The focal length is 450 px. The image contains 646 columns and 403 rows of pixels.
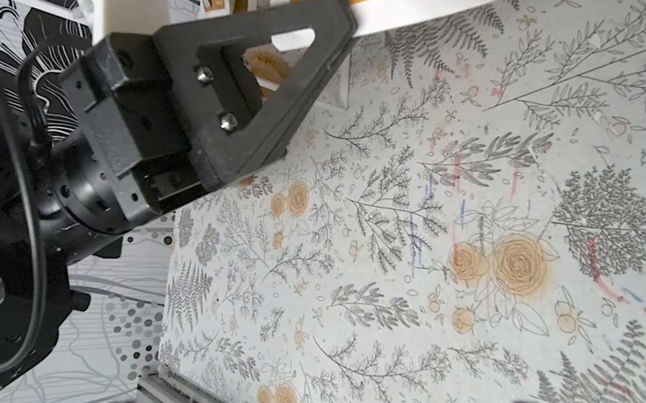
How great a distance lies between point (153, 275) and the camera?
2.715 feet

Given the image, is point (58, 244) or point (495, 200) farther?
point (495, 200)

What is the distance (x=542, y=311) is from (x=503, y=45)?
178 mm

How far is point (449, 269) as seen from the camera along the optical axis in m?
0.35

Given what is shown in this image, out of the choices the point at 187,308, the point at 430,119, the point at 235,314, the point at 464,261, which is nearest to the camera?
the point at 464,261

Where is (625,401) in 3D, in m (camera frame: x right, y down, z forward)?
(0.166, 0.102, 0.256)

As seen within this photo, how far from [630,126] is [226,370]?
0.51m

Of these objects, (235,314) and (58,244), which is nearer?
(58,244)

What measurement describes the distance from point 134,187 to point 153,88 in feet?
0.13

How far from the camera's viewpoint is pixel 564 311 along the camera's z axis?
284 mm

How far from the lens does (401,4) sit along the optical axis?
17.3 centimetres

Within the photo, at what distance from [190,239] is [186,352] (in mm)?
156

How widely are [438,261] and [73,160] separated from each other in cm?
26.1

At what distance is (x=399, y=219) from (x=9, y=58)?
666 millimetres

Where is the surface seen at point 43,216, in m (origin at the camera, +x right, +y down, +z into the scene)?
(-0.142, 0.006, 0.230)

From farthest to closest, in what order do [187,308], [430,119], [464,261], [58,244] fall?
[187,308] > [430,119] > [464,261] > [58,244]

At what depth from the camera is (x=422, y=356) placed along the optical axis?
1.184 ft

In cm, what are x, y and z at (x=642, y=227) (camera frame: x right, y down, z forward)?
(18.0, 1.3, 25.6)

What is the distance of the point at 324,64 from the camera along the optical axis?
0.598ft

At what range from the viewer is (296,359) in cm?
48.1

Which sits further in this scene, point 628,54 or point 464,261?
point 464,261

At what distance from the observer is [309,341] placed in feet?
1.53

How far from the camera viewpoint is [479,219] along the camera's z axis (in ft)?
1.09
